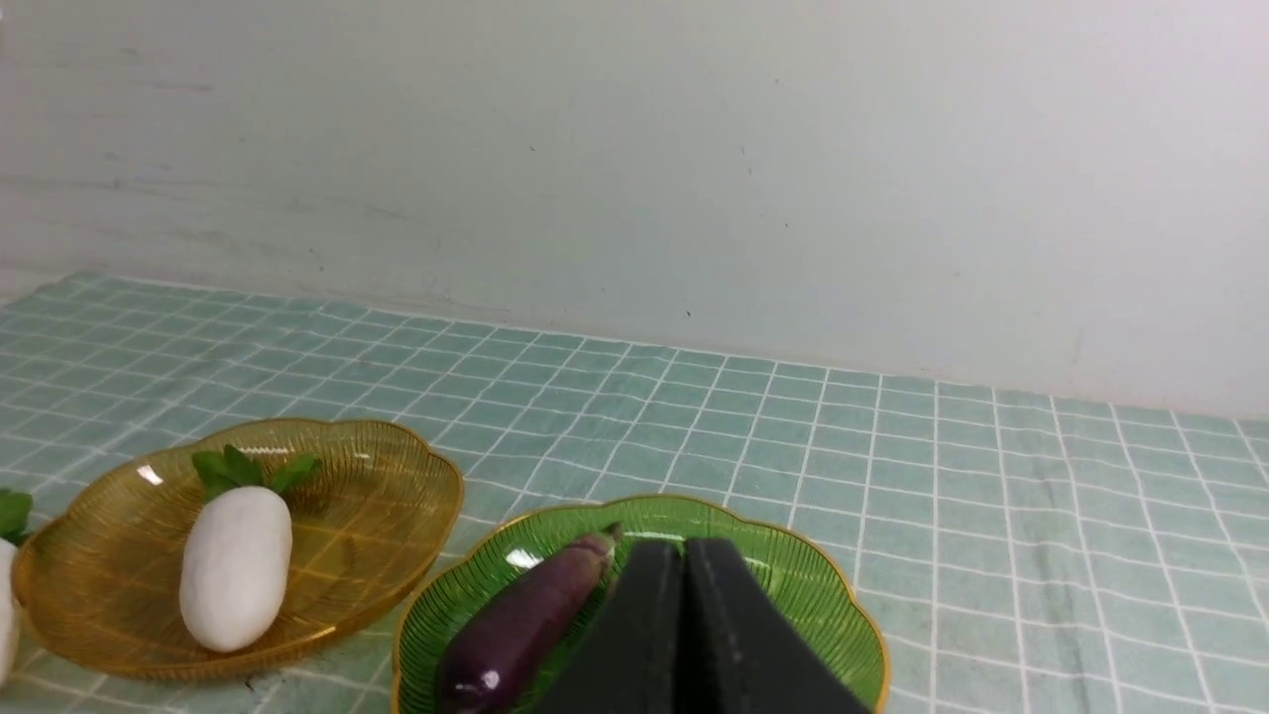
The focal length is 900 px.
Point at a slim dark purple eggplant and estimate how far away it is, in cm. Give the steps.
Position in the image: (500, 648)
Endpoints: (497, 594), (558, 641)
Apparent span = √((558 - 497)² + (641 - 594)²) = 77 px
Real span ≈ 4.1 cm
Distance from the camera = focal length · real span / apparent span = 900 · 4.1 / 77 = 47.9 cm
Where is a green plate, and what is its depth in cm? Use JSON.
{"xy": [799, 576], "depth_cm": 51.8}
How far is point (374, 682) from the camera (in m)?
0.477
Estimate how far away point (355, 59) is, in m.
0.826
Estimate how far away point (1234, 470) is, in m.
0.676
